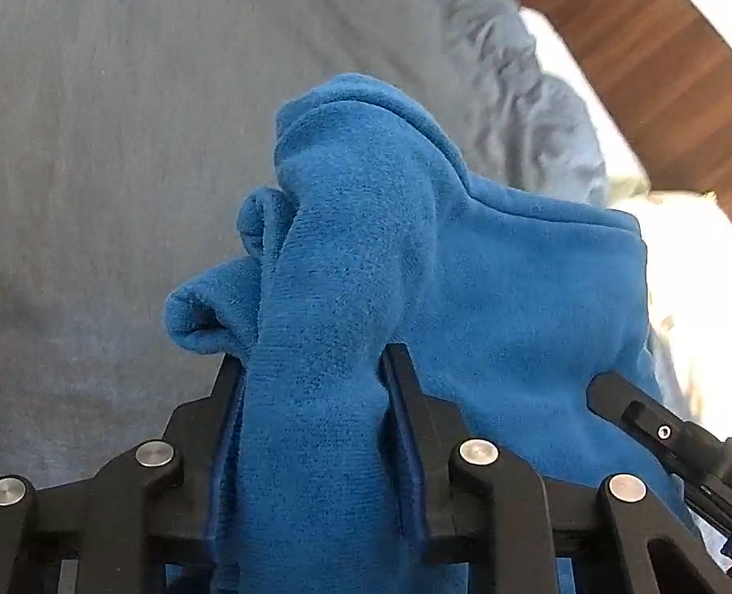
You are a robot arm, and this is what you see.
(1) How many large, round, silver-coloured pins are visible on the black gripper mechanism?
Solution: Four pins
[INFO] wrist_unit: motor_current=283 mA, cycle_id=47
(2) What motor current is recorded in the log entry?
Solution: 283 mA
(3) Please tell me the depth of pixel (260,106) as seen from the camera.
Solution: 35.6 centimetres.
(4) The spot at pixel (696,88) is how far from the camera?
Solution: 90.5 centimetres.
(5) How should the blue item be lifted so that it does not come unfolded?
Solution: Grip all layers firmly and lift slowly.
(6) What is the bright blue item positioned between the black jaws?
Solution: It is a folded piece of soft, plush fabric that appears to be a garment.
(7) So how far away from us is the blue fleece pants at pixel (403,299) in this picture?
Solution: 11.7 centimetres.
